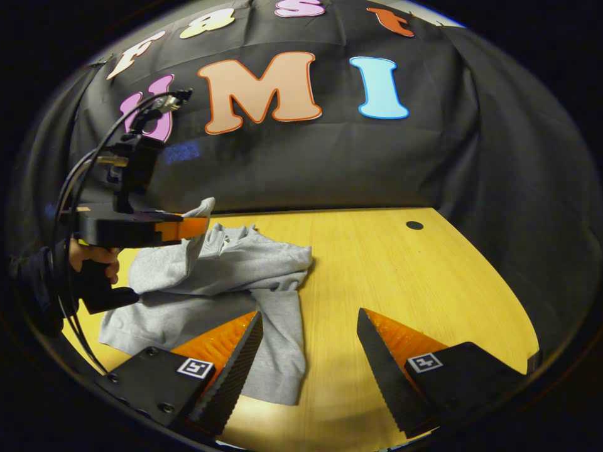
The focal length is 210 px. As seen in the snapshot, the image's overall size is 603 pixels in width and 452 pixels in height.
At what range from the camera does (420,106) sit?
485 millimetres

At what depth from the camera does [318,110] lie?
52.8 centimetres

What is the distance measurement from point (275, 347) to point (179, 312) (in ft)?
0.627

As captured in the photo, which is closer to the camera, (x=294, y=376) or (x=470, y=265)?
(x=294, y=376)

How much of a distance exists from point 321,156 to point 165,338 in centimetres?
65.9

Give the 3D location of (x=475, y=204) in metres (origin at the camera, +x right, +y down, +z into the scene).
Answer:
(0.738, -0.109, 0.618)

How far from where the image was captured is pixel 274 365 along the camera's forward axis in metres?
0.197

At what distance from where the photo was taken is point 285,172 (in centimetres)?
63.1

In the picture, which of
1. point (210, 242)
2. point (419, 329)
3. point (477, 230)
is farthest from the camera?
point (477, 230)

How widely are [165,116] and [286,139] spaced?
0.449 meters

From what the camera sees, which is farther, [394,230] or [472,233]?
[472,233]

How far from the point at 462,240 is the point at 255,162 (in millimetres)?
690

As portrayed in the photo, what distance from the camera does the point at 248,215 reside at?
0.703 meters

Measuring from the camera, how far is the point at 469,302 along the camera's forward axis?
0.252 metres

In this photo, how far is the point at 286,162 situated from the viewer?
61.4 centimetres

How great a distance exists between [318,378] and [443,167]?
2.598 feet

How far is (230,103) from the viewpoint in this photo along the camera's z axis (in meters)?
0.499

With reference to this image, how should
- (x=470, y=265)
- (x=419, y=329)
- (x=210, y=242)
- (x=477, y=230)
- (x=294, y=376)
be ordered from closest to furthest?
(x=294, y=376), (x=419, y=329), (x=470, y=265), (x=210, y=242), (x=477, y=230)

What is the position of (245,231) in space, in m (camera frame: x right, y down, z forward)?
(-0.151, 0.016, 0.532)

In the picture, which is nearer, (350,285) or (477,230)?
(350,285)

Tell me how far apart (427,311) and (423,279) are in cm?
9.3

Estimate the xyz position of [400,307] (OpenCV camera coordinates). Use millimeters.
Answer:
(167, 156, 286)

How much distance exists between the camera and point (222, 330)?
0.109 m
